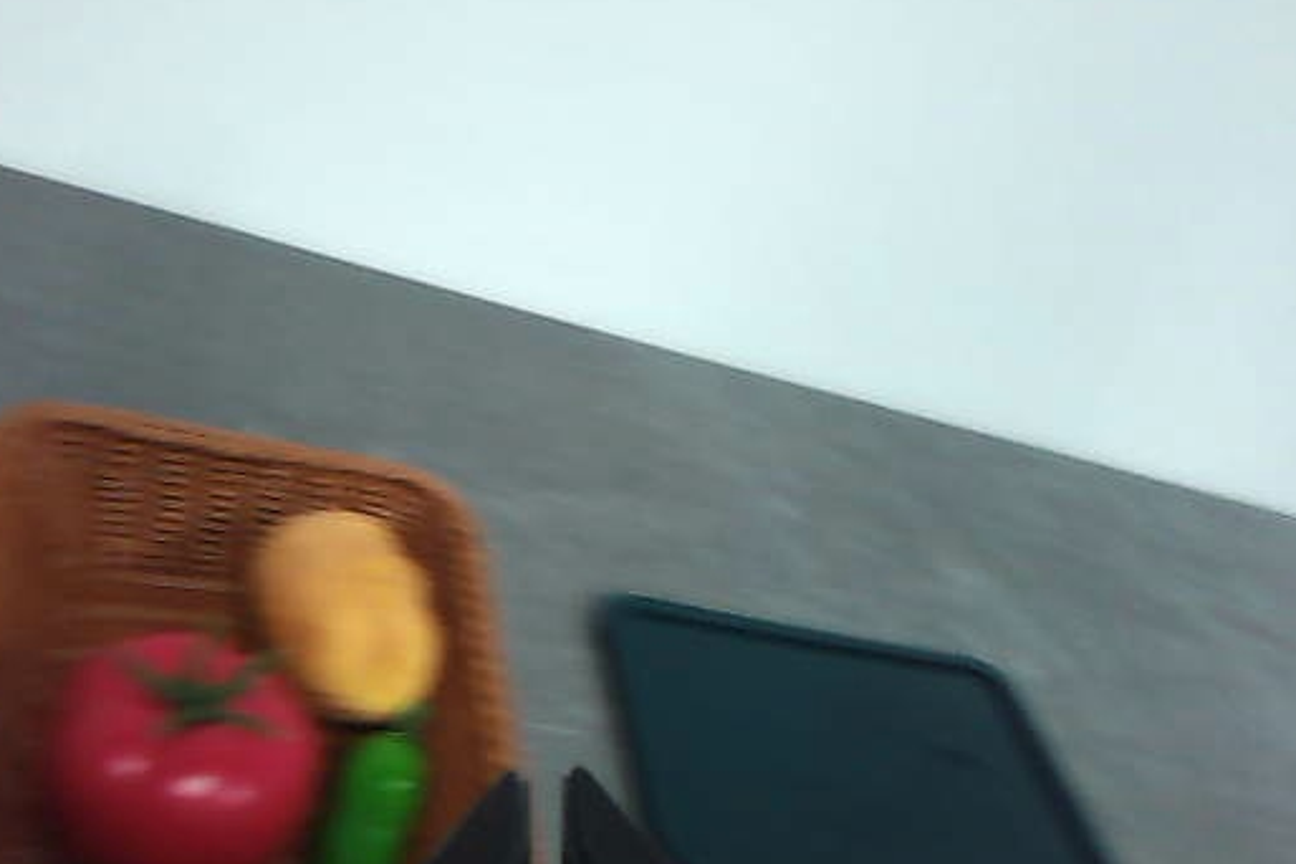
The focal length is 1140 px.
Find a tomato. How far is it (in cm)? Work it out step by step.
Pixel: (180, 764)
Opposite edges: (55, 732), (313, 802)
Apparent span = sqrt((313 - 55)^2 + (802 - 732)^2) = 267 px
Actual span ≈ 8.1 cm
Depth = focal length * actual span / apparent span = 1140 * 8.1 / 267 = 34.6 cm
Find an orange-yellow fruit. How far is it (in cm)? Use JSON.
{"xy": [347, 612], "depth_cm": 42.2}
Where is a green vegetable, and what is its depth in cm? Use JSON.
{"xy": [357, 850], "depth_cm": 38.4}
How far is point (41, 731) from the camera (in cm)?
40.4
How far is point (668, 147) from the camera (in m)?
0.721
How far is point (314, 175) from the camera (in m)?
0.696
